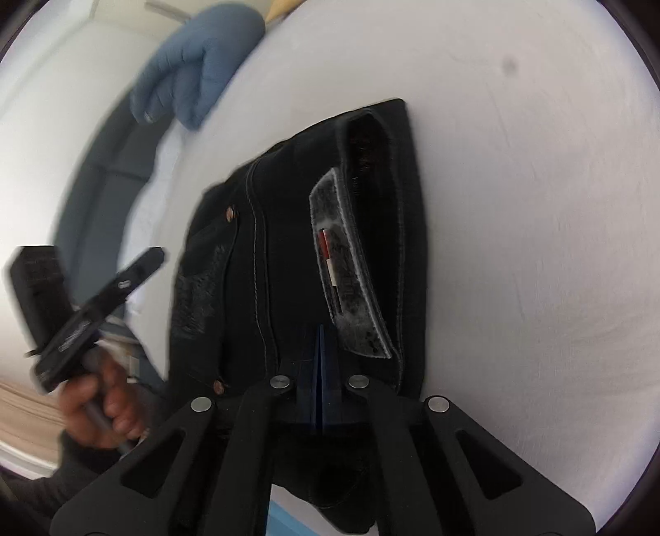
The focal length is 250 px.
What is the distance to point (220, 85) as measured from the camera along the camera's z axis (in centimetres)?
65.6

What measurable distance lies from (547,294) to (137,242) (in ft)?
4.653

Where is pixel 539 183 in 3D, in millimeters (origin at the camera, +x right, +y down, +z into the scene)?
(81, -34, 69)

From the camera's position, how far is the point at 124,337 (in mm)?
1289

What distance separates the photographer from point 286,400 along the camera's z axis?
7.4 centimetres

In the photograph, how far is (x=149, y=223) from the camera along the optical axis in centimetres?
102.6

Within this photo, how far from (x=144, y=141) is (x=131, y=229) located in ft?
2.562

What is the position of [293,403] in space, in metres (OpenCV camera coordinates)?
(-0.011, 0.042, 0.074)

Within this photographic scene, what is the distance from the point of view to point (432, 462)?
0.173 feet

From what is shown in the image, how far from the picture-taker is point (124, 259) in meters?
1.037

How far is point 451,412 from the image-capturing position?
61 mm

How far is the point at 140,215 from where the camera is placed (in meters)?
1.006

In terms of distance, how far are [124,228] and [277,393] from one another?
5.814ft

